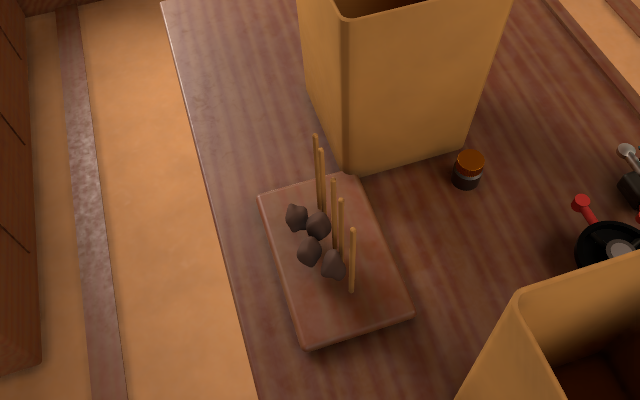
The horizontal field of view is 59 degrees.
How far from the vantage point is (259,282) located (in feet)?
4.464

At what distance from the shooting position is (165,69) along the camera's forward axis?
120.66 inches

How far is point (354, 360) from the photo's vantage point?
1.252m

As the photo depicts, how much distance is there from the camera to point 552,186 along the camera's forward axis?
4.850ft

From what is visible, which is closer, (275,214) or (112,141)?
(275,214)

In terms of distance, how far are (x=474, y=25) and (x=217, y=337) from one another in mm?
1603

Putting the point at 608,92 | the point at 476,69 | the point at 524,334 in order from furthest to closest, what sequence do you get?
1. the point at 608,92
2. the point at 476,69
3. the point at 524,334

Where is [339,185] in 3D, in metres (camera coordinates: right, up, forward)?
(0.051, 0.038, 1.467)

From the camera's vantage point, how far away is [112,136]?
2.825m

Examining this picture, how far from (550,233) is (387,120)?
1.654ft

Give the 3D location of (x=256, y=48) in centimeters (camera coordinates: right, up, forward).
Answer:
(-20.3, 48.5, 179.5)

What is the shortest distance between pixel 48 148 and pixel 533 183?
233.7 centimetres

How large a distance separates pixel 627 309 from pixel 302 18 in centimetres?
96.7

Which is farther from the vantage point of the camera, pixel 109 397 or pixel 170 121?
pixel 170 121

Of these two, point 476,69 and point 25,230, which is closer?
point 476,69

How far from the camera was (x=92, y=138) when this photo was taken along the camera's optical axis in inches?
110.11

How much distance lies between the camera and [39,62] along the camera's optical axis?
10.263 ft

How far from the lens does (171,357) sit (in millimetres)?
2213

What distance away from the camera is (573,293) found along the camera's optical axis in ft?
2.574

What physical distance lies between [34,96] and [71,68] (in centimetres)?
24.6

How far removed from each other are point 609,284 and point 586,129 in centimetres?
89.8

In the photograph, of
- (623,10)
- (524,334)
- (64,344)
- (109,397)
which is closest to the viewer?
(524,334)

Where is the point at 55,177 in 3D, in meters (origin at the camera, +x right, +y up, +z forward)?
(-1.275, 0.108, 2.701)
